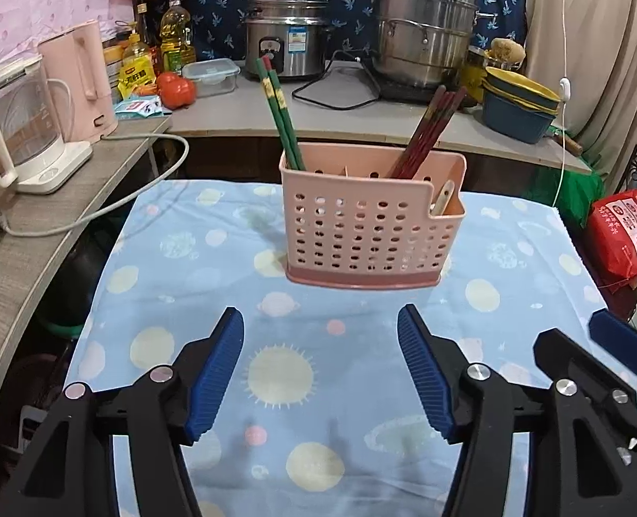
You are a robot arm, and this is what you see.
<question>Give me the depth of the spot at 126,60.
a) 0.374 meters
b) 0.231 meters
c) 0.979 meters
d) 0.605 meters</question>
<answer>d</answer>
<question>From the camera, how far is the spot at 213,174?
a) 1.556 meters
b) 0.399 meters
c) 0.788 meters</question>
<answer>c</answer>
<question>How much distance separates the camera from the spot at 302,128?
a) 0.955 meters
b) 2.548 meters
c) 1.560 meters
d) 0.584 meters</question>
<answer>d</answer>
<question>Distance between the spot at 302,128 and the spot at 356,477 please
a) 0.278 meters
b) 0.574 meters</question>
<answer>b</answer>
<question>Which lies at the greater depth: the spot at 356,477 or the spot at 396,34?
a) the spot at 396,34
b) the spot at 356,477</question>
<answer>a</answer>
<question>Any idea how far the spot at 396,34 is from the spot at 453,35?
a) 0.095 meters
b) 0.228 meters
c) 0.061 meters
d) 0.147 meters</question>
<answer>d</answer>
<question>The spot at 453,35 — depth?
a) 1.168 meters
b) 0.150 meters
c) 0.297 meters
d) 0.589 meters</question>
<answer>d</answer>
